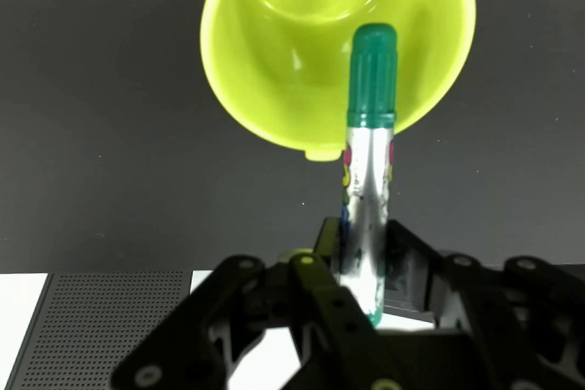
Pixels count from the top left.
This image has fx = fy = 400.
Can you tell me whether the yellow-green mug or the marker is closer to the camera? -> The marker
